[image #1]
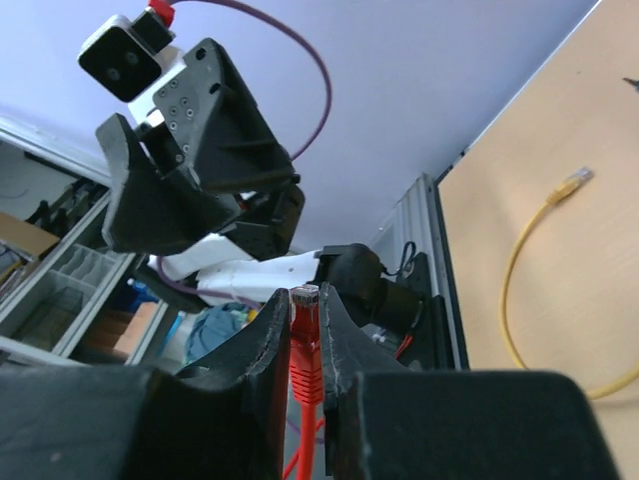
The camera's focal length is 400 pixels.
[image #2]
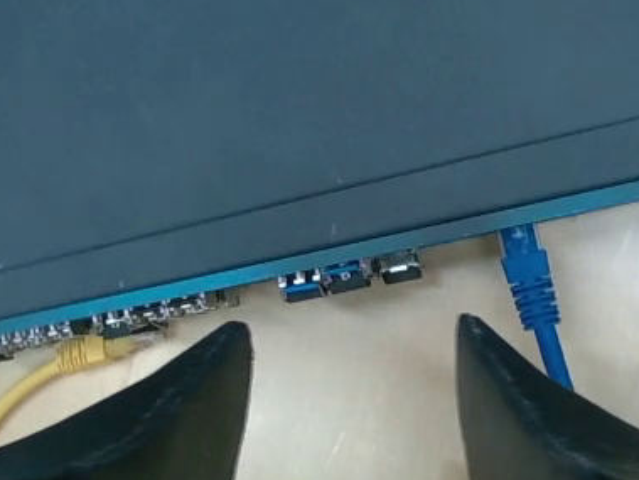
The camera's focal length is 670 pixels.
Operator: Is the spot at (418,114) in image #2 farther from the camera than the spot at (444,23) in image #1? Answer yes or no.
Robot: no
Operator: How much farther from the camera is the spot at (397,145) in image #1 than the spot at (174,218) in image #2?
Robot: 46.0 cm
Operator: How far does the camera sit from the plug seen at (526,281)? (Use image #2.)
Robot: 19.0 cm
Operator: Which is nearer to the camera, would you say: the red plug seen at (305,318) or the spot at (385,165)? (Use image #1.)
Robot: the red plug seen at (305,318)
